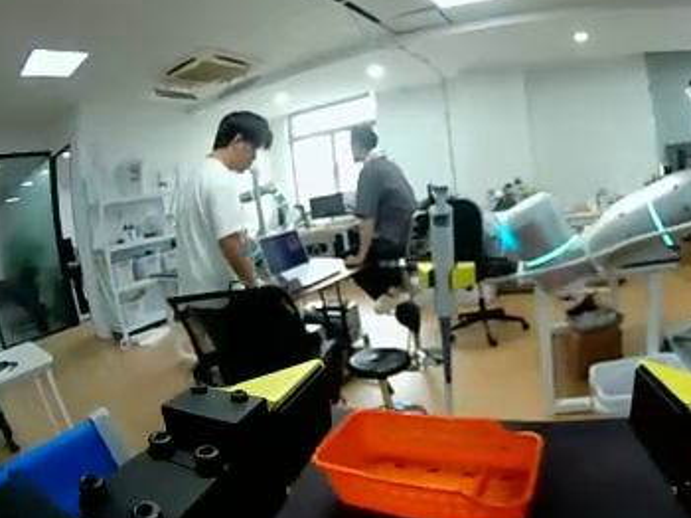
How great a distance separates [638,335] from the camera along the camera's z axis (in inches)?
87.86

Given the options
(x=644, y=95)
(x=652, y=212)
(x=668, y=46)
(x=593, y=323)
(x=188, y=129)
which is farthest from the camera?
(x=188, y=129)

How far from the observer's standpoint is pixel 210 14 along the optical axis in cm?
268.3

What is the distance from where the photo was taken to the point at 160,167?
15.792 feet

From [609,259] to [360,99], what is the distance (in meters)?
5.68

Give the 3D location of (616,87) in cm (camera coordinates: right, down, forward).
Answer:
(317.4, -207.1, 395.4)

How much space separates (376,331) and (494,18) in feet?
9.52

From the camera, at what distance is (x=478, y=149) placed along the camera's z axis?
192.84 inches

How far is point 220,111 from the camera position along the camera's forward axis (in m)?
5.68

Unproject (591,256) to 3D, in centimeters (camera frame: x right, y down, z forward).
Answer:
(36.7, 0.1, 55.4)

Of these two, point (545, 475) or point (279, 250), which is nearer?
point (545, 475)

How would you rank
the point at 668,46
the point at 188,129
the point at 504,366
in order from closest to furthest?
the point at 504,366
the point at 668,46
the point at 188,129

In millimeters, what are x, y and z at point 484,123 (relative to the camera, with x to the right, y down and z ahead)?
(1682, -1684, 4795)

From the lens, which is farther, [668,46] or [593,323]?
[668,46]

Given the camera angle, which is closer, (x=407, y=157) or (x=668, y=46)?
(x=668, y=46)

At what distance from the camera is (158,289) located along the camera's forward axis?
452.7cm

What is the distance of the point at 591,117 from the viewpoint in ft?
13.72

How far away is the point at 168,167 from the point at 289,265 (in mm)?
3387

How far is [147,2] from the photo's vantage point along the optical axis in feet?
7.41

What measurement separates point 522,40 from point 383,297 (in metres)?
2.99

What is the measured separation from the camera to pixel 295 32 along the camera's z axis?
333.3cm

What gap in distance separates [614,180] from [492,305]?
8.089ft

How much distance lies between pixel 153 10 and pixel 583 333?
3.46 m
